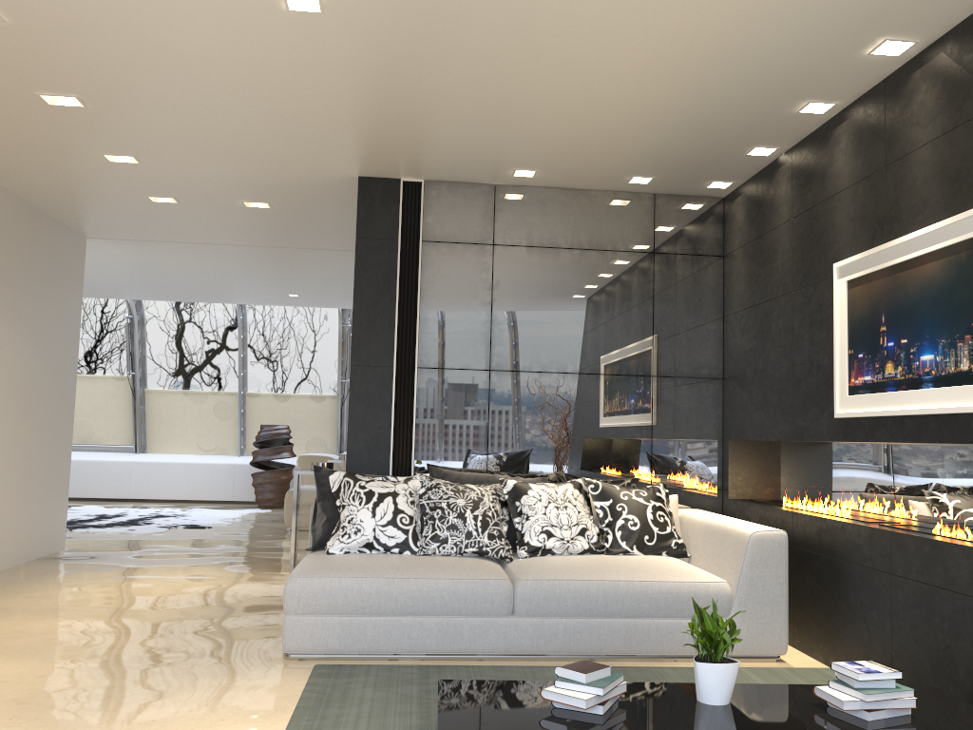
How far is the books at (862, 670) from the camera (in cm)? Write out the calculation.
Edge pixels: (836, 671), (899, 671)
Physical size ≈ 22.9 cm
Size in the image = 899 − 836 = 63 px
Focal length ≈ 840 px
Depth = focal length × physical size / size in the image = 840 × 22.9 / 63 = 305.3 cm
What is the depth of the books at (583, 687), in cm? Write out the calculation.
Edge pixels: (541, 690), (614, 704)
Physical size ≈ 26.6 cm
Size in the image = √((614 − 541)² + (704 − 690)²) = 74 px
Depth = focal length × physical size / size in the image = 840 × 26.6 / 74 = 301.9 cm
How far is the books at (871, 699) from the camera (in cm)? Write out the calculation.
Edge pixels: (814, 694), (915, 705)
Physical size ≈ 36.5 cm
Size in the image = √((915 − 814)² + (705 − 694)²) = 102 px
Depth = focal length × physical size / size in the image = 840 × 36.5 / 102 = 300.6 cm
